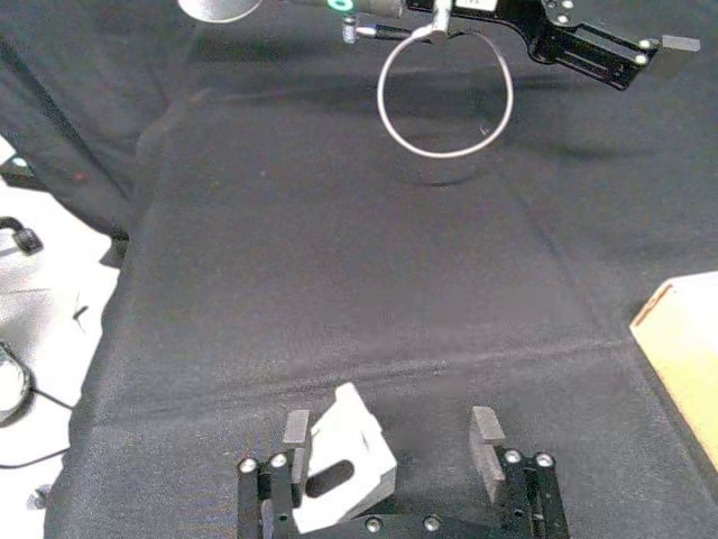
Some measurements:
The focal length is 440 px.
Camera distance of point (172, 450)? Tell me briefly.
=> Around 7.7 inches.
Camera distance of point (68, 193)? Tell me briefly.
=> Around 42.1 inches.
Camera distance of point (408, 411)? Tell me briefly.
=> Around 8.0 inches.
